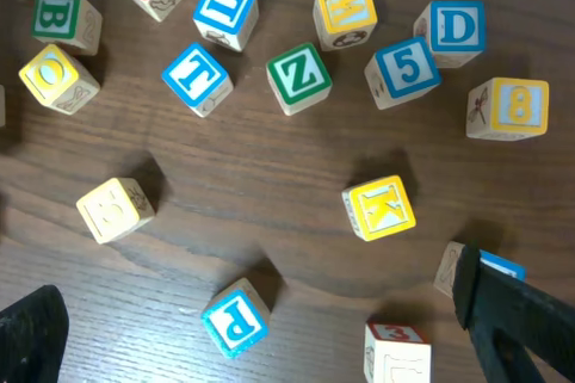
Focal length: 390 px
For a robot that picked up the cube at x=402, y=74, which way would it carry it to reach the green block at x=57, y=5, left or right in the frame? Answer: left
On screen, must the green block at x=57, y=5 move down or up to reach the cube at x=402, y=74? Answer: down
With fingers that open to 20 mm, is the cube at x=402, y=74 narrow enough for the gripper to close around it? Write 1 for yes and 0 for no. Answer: 0
